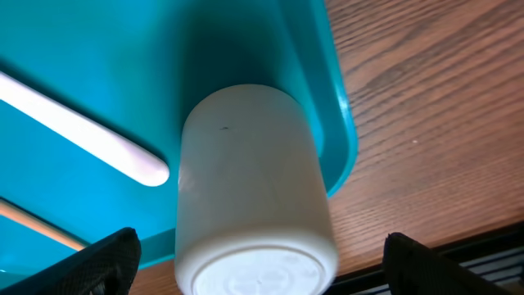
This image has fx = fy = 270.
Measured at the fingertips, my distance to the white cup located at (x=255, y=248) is 2 centimetres.
